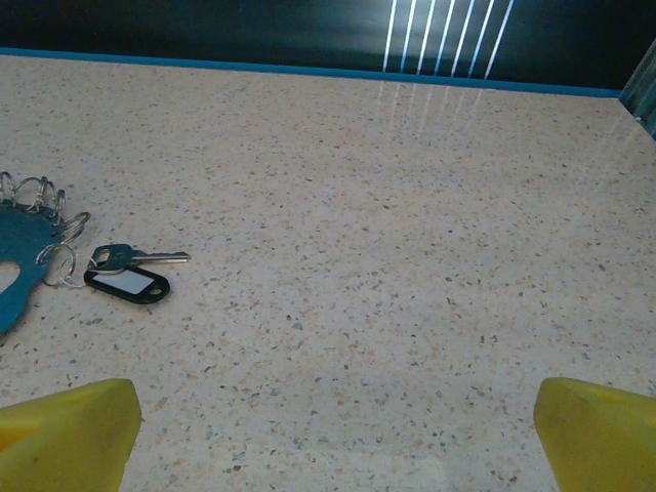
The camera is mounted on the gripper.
Q1. If you cut the photo in half but wanted to keep the tag at [137, 286], which half would you keep, right or left?
A1. left

Q2. Bucketing x into two bins where bin 0 is the left half, which does the tag at [137, 286] fall in, column 0 or column 1?
A2. column 0

